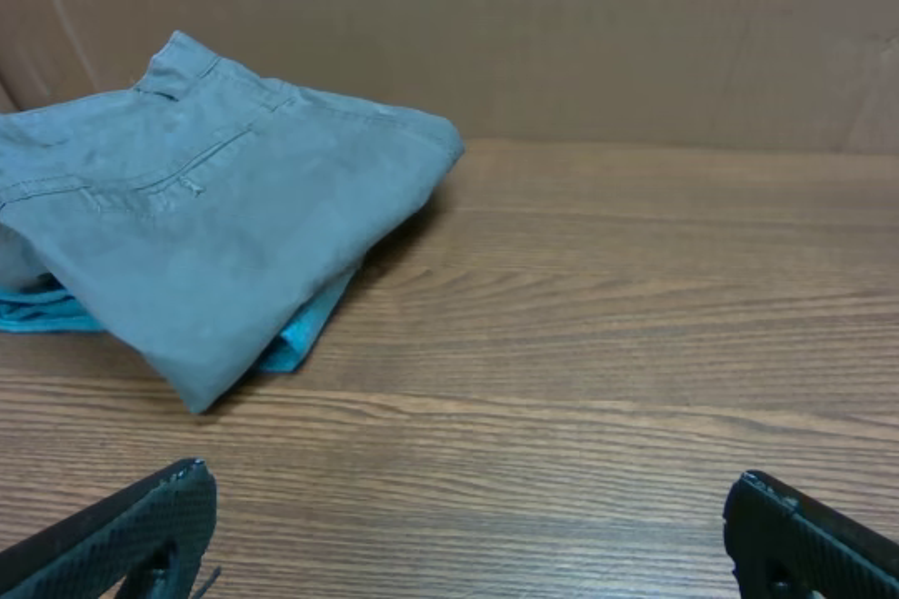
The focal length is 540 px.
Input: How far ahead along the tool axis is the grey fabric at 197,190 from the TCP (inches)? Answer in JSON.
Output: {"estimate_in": 10.4}
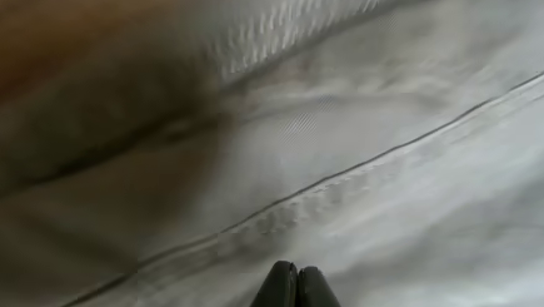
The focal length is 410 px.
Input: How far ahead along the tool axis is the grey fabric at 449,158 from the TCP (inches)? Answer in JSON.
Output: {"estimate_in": 2.0}
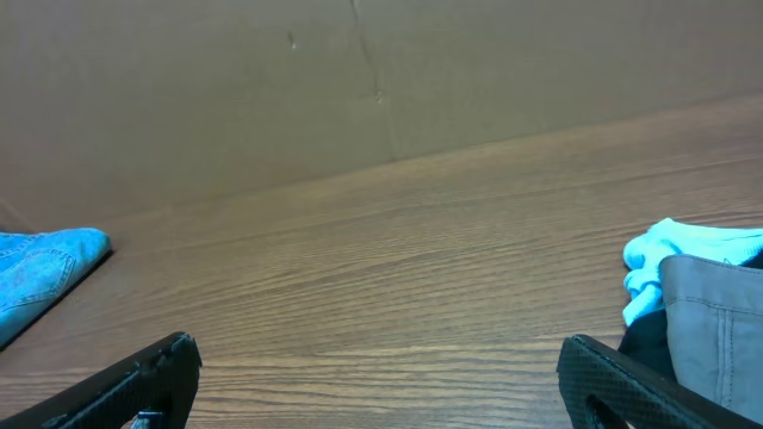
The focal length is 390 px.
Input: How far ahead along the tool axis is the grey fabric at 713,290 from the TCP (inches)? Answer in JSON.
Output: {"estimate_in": 4.9}
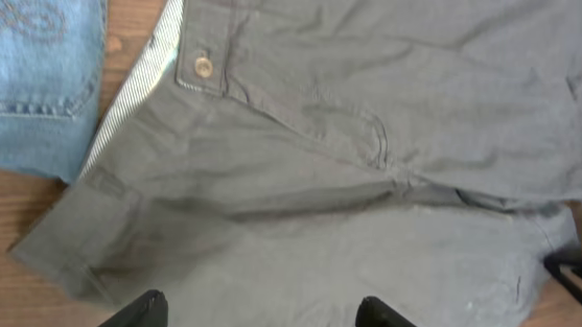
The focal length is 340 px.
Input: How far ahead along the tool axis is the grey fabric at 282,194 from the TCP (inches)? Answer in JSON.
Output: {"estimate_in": 8.1}
